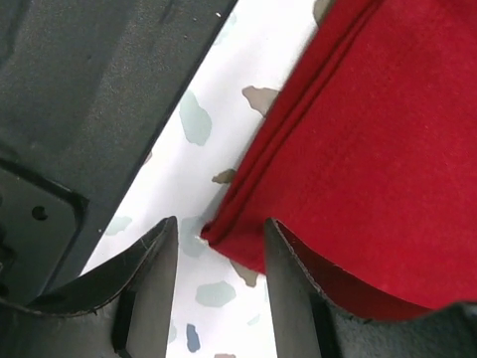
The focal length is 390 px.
Fingertips: closer than 3 cm to the red cloth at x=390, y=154? Answer yes or no. Answer: no
